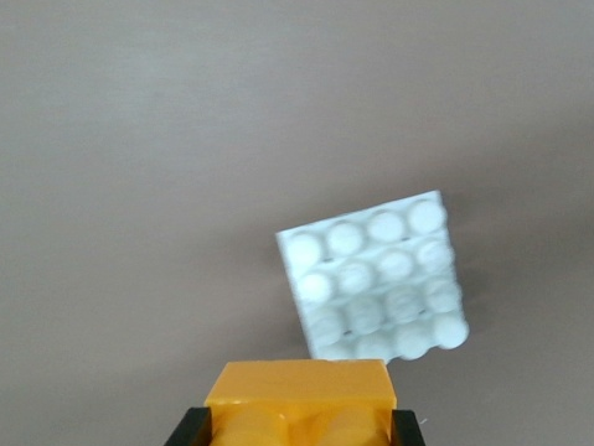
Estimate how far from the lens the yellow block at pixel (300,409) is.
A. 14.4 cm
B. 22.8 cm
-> A. 14.4 cm
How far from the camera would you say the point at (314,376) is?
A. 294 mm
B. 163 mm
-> B. 163 mm
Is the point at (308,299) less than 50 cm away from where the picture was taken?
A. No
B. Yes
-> B. Yes
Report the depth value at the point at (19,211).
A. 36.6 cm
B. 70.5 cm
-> A. 36.6 cm
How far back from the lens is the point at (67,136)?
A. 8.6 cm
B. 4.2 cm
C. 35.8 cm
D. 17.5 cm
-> C. 35.8 cm
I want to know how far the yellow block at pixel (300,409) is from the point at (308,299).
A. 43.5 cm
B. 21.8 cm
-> B. 21.8 cm
